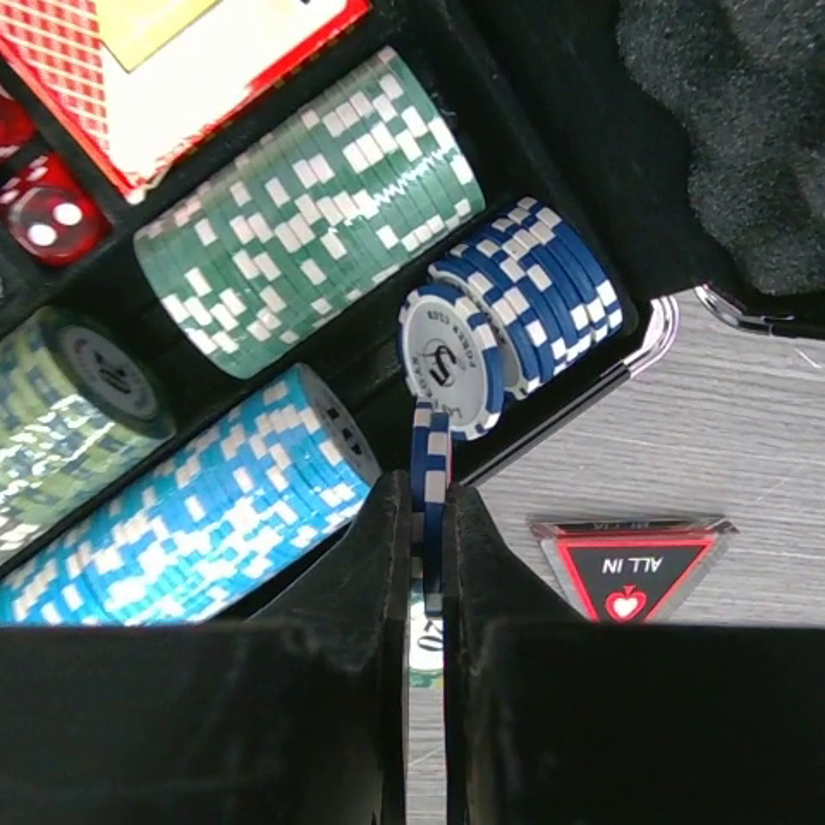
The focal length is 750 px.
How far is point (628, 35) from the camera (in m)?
0.147
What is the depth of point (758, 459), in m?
0.249
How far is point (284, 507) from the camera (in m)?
0.171
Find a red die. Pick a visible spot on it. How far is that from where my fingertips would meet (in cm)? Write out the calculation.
Where the fingertips would meet: pixel (428, 499), depth ≈ 14.9 cm
Red die: pixel (57, 224), depth ≈ 15.8 cm
Ahead = object depth - fingertip depth = 15.8 - 14.9 = 0.9 cm
Right of the fingertips ≈ -8.0 cm
Down from the fingertips ≈ -5.8 cm
Total distance = sqrt(ahead^2 + right^2 + down^2) = sqrt(0.9^2 + (-8.0)^2 + (-5.8)^2) = 9.9 cm
